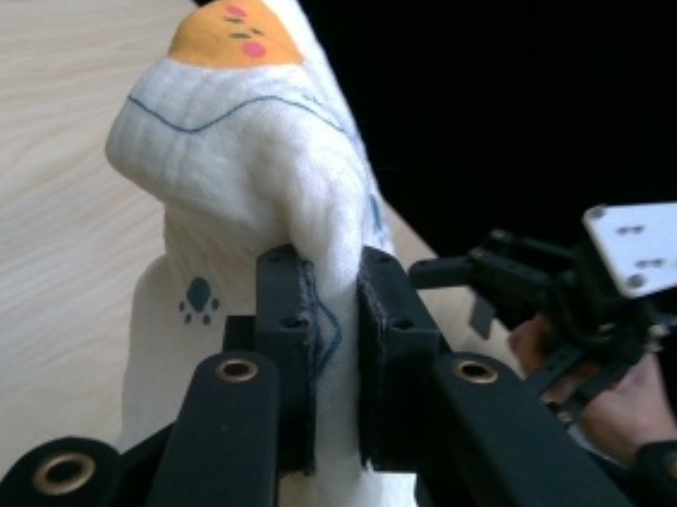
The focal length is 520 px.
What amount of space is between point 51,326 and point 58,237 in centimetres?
5.1

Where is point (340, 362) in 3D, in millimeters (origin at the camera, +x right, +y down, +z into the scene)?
(0, 18, 84)

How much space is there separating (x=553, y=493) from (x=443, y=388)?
1.8 cm

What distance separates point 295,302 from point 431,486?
0.032 m

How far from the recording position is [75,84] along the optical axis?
1.040 ft

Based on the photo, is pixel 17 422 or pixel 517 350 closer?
pixel 17 422

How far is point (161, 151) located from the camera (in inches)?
3.63

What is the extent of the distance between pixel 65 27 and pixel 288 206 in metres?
0.343

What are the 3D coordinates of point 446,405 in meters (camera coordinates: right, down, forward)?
(0.013, 0.018, 0.065)

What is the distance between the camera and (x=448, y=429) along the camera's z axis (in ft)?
0.209

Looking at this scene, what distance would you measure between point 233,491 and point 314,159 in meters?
0.058

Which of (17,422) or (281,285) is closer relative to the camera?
(281,285)

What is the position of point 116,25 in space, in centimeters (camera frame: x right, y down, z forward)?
(-16.9, -17.4, 37.8)

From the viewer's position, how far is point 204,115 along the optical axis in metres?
0.094

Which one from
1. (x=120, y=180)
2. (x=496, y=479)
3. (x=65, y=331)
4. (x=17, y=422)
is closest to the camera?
(x=496, y=479)

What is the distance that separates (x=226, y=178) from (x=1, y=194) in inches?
8.29

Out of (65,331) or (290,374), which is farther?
(65,331)

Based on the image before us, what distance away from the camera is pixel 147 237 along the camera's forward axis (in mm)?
285

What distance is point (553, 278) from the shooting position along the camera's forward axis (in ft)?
1.090

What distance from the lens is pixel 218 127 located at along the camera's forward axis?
94mm

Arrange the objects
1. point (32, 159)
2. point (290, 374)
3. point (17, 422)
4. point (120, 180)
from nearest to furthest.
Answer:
point (290, 374) → point (17, 422) → point (32, 159) → point (120, 180)

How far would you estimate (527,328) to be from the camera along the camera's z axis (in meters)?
0.331

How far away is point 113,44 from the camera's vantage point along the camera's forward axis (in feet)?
1.196
